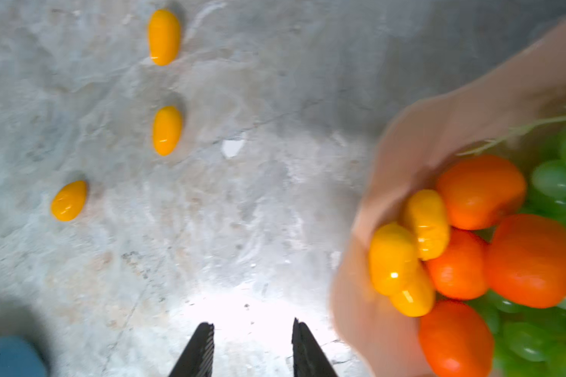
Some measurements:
image from the wrist: is it up or down to get on the peach-pink fruit bowl located at (392, 179)
Use a full sentence.
Answer:
For pointing at the peach-pink fruit bowl located at (392, 179), the required shift in the wrist image is up.
Is the peach-pink fruit bowl located at (392, 179) beyond where the jaws end up after a 170 mm advance along their pointing direction?
Answer:
No.
am i left of the peach-pink fruit bowl located at (392, 179)
Answer:
Yes.
